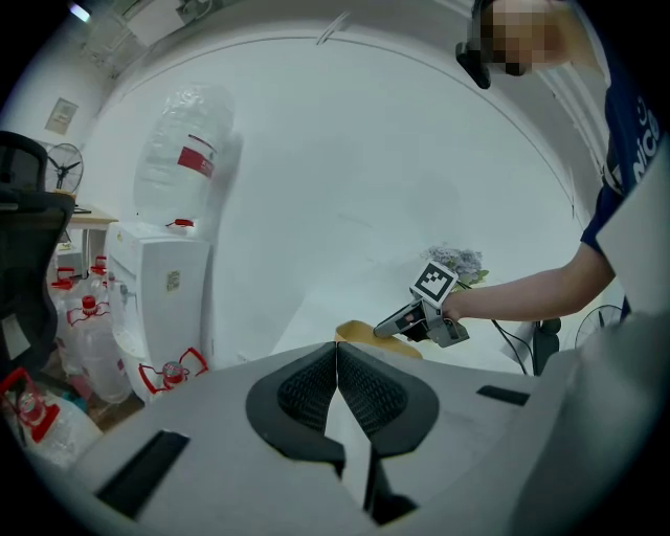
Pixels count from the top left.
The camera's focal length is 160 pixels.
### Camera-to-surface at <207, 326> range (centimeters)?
58

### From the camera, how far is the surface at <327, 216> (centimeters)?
54

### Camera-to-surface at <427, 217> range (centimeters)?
54

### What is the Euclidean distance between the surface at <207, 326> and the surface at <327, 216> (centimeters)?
71

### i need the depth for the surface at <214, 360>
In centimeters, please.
59

